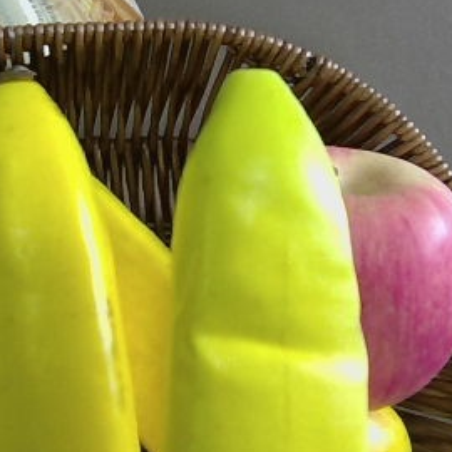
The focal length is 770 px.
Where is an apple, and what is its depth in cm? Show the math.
Pixel: (410, 230)
Opposite edges: (395, 157), (430, 379)
Size in pixels = sqrt((430 - 395)^2 + (379 - 157)^2) = 225 px
Actual size: about 6.6 cm
Distance = focal length * actual size / size in pixels = 770 * 6.6 / 225 = 22.6 cm
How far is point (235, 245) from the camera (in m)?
0.109
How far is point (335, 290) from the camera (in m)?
0.108
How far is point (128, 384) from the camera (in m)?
0.182
